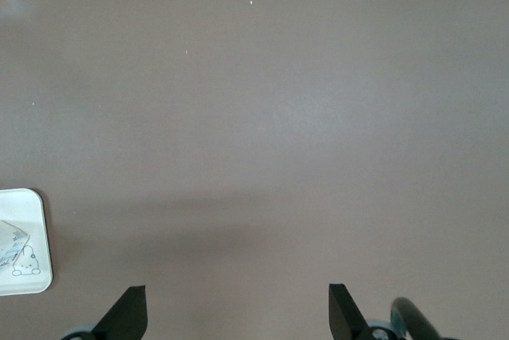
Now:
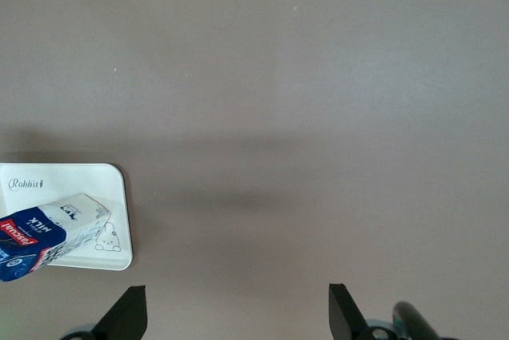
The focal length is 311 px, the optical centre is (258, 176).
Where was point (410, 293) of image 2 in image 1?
[302, 275]
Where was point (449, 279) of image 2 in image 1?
[329, 258]
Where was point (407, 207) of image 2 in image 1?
[289, 202]
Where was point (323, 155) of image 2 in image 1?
[219, 166]
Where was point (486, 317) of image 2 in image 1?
[361, 286]
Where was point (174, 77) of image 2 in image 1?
[88, 108]
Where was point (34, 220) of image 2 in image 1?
out of view
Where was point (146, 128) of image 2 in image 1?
[64, 153]
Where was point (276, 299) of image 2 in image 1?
[192, 298]
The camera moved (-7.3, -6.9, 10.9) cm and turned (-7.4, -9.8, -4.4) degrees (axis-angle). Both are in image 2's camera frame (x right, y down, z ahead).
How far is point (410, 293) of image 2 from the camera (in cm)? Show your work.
Same point in image 1: (302, 275)
Lens distortion: small
With the camera's turn undone = (302, 275) rotated by (7.4, 9.8, 4.4) degrees = (349, 240)
Shift in x = 349 - 410 = -61 px
Pixels from centre = 349 - 258 = 91 px
Depth = (focal length * move right - pixels from centre * move ahead) / shift = (311 * (-7.3) - 91 * 10.9) / (-61) = (-2270.3 - 991.9) / (-61) = -3262.2 / (-61) = 53.5 cm
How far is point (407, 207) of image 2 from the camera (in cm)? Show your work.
Same point in image 1: (289, 202)
Lens distortion: small
With the camera's turn undone = (289, 202) rotated by (7.4, 9.8, 4.4) degrees = (343, 166)
Shift in x = 343 - 407 = -64 px
Pixels from centre = 343 - 258 = 85 px
Depth = (focal length * move right - pixels from centre * move ahead) / shift = (311 * (-7.3) - 85 * 10.9) / (-64) = (-2270.3 - 926.5) / (-64) = -3196.8 / (-64) = 50.0 cm
